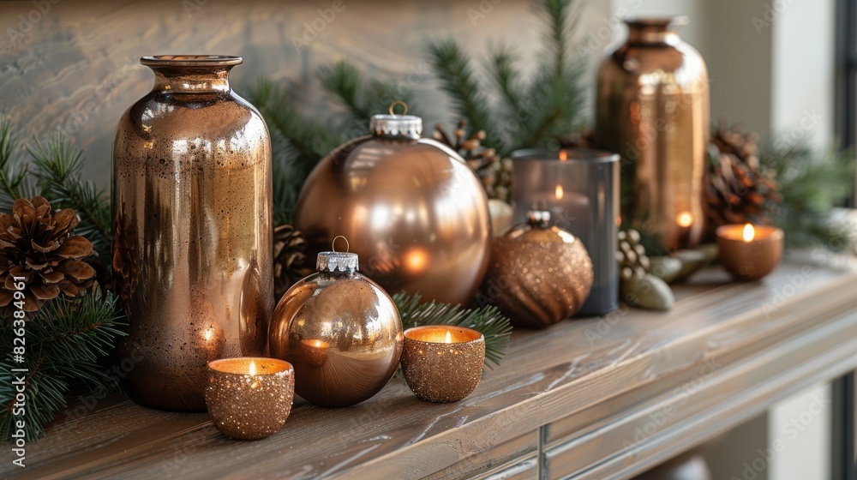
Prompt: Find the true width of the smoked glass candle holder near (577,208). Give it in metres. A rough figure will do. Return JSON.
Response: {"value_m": 0.08}

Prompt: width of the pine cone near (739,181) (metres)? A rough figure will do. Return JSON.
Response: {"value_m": 0.06}

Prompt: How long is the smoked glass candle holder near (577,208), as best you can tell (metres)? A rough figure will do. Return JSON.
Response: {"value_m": 0.13}

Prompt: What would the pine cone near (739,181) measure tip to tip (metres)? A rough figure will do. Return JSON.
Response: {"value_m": 0.09}

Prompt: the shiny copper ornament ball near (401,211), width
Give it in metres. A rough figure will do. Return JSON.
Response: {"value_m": 0.13}

